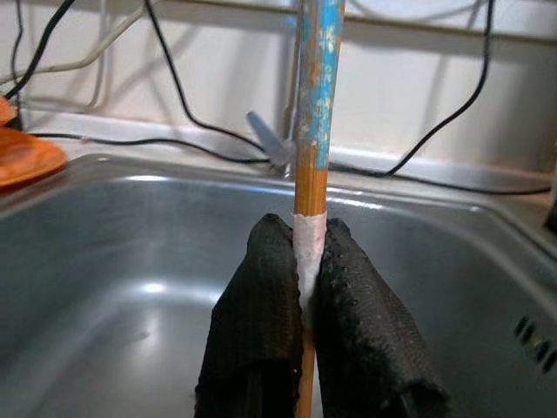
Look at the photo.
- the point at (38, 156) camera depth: 0.406 meters
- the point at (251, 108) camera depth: 0.486 meters
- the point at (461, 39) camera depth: 0.416 meters
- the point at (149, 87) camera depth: 0.492 meters
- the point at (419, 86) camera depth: 0.447 meters
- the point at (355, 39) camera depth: 0.431 meters
